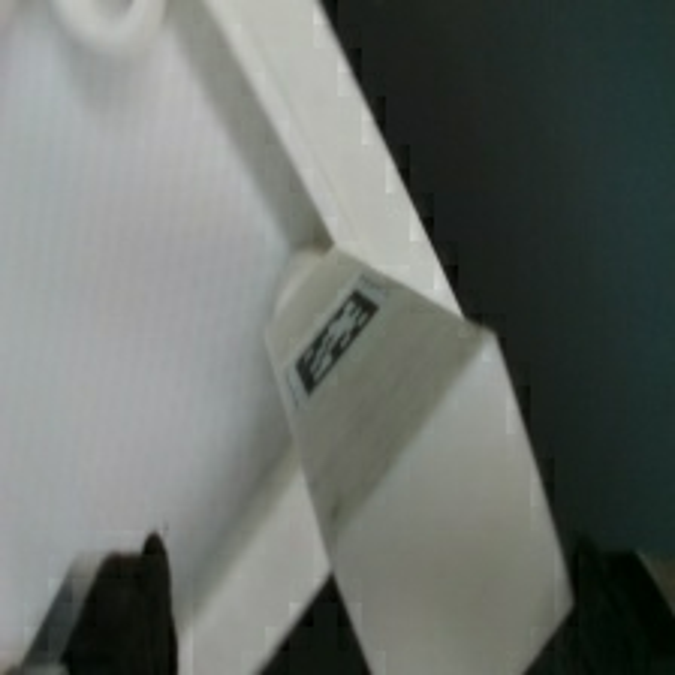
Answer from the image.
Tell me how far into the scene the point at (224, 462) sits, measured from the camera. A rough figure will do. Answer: The camera is separated from the point at (224, 462) by 8in.
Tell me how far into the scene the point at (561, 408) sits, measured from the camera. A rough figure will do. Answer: The camera is separated from the point at (561, 408) by 9in.
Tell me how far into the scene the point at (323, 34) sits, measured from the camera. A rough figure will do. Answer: The camera is separated from the point at (323, 34) by 6in.
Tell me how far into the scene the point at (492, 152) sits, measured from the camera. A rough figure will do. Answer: The camera is separated from the point at (492, 152) by 8in.
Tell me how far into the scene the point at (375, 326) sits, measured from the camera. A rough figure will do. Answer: The camera is separated from the point at (375, 326) by 5in.
